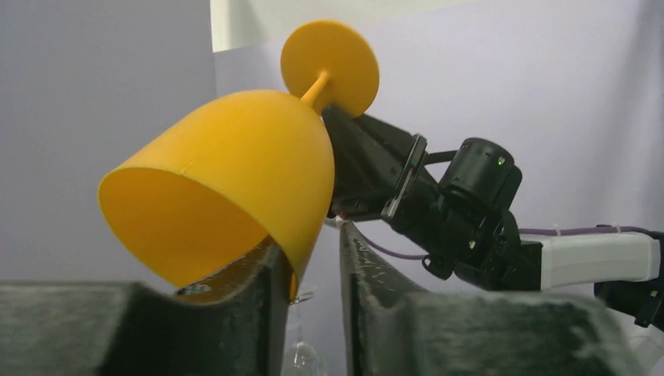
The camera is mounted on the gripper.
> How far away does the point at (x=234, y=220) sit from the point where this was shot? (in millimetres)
172 mm
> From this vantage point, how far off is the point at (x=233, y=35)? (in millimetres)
1007 mm
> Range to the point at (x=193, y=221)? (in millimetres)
166 mm
